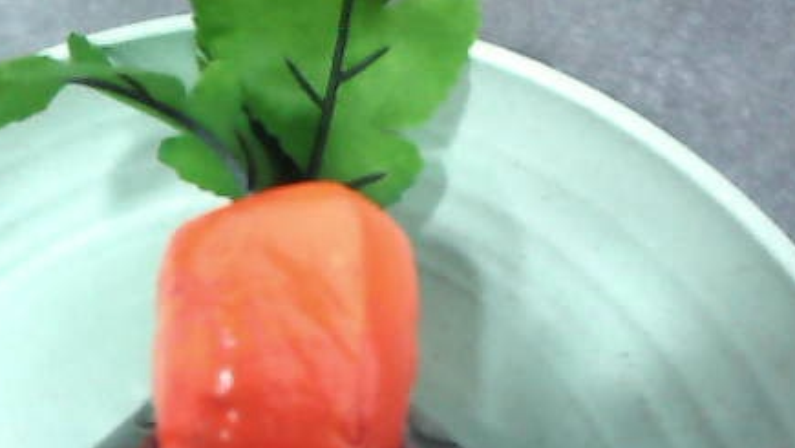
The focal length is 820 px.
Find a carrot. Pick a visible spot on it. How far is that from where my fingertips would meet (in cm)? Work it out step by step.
Where the fingertips would meet: at (277, 417), depth ≈ 13.4 cm
Carrot: at (286, 361), depth ≈ 10.1 cm
Forward = object depth - fingertip depth = 10.1 - 13.4 = -3.3 cm
Right of the fingertips ≈ 0.1 cm
Down from the fingertips ≈ -1.3 cm
Straight-line distance = √(forward² + right² + down²) = √((-3.3)² + 0.1² + (-1.3)²) = 3.5 cm
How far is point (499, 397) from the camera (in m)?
0.136
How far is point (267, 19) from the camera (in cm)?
12.9
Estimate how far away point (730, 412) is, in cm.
12.4
